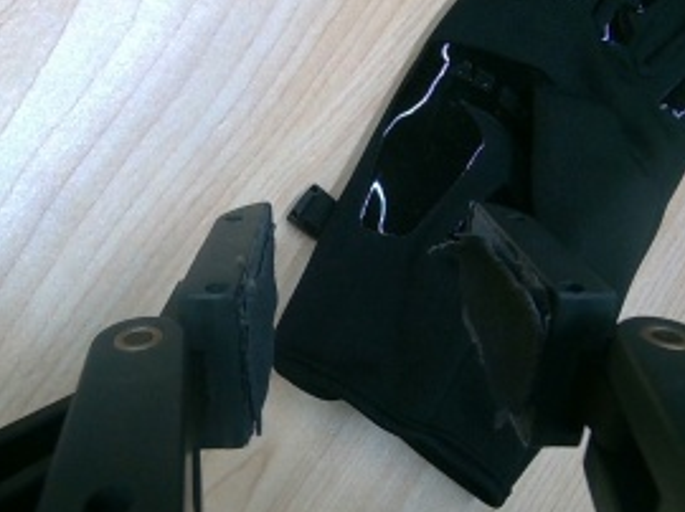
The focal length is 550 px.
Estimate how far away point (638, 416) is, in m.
0.064
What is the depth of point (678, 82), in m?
0.181
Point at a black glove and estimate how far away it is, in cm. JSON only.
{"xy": [551, 112], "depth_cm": 16.6}
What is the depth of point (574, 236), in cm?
15.7
